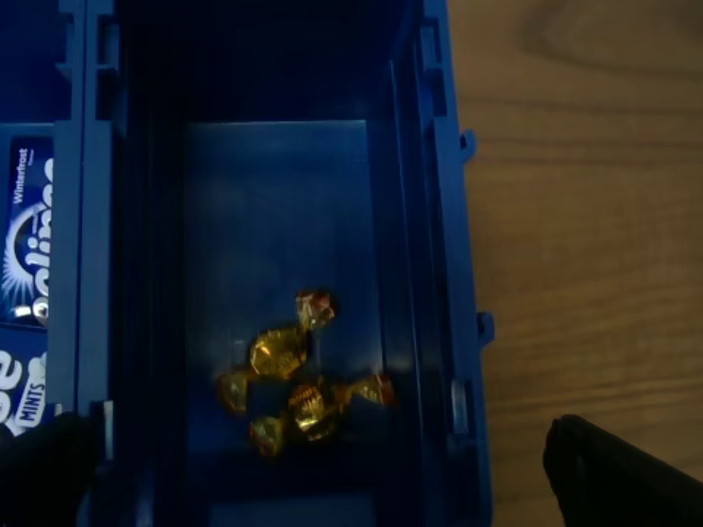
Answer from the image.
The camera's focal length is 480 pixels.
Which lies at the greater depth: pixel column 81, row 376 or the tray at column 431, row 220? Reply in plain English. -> Comparing how far pixel column 81, row 376 and the tray at column 431, row 220 are from the camera, the farther is the tray at column 431, row 220.
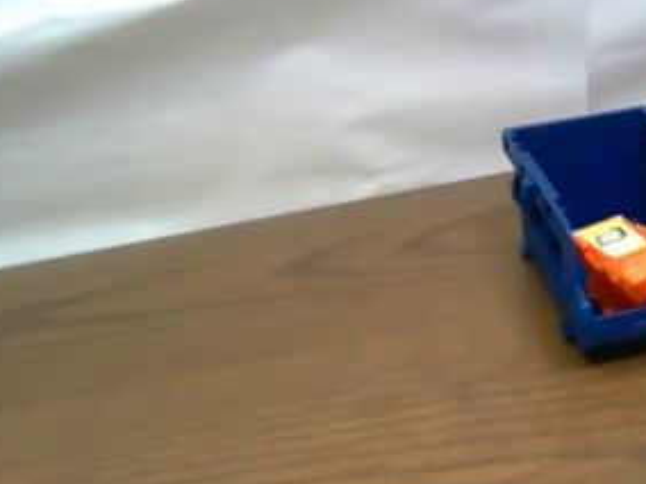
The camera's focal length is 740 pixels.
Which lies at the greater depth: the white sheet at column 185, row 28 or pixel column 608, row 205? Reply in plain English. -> Comparing how far the white sheet at column 185, row 28 and pixel column 608, row 205 are from the camera, the farther is the white sheet at column 185, row 28.
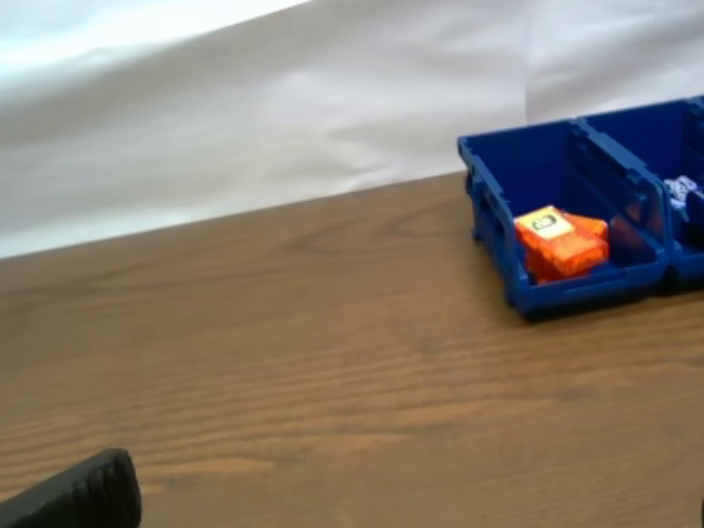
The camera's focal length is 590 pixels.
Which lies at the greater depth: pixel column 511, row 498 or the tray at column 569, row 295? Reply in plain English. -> Comparing how far pixel column 511, row 498 and the tray at column 569, row 295 are from the camera, the farther is the tray at column 569, row 295.
